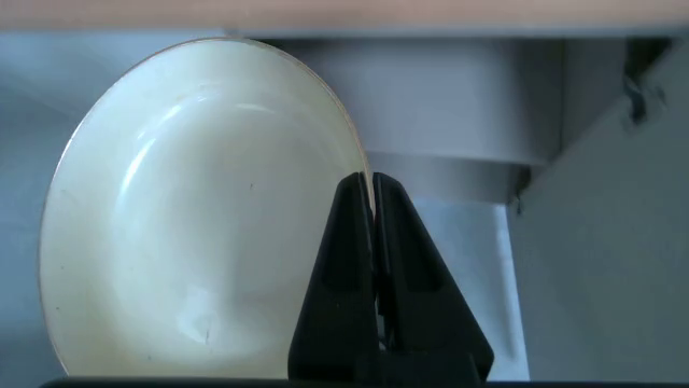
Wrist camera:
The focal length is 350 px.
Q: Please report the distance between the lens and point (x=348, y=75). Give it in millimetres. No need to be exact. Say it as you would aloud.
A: five hundred eighty-nine millimetres
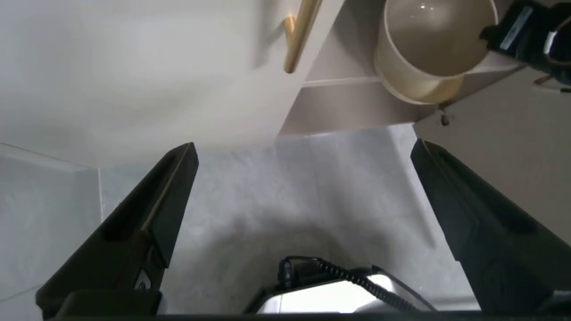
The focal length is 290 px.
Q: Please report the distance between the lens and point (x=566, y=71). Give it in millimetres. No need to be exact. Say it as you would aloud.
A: two hundred seventy-seven millimetres
